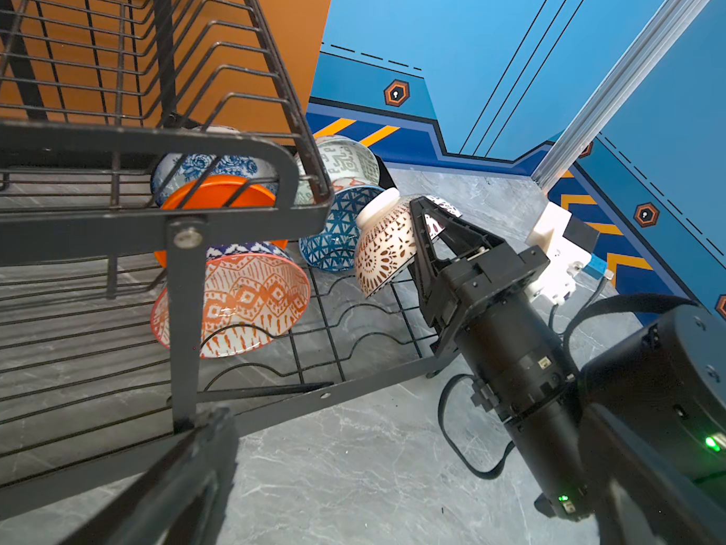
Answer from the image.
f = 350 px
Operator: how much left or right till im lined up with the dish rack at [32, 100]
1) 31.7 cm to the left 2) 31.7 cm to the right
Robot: 1)
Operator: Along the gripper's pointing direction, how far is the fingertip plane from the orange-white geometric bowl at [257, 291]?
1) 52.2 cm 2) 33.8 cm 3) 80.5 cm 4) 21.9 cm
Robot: 4)
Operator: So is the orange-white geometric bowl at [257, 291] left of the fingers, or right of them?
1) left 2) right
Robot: 1)
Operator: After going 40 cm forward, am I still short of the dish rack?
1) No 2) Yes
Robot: 1)
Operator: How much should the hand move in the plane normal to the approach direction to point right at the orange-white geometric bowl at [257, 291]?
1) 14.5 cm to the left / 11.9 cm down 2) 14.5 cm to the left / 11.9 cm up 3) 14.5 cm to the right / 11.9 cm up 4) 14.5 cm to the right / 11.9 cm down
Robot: 1)
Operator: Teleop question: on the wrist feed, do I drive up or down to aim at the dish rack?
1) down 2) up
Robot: 2)
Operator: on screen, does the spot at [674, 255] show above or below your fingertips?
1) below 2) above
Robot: 2)
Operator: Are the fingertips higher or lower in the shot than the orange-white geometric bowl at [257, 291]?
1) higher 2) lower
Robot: 2)
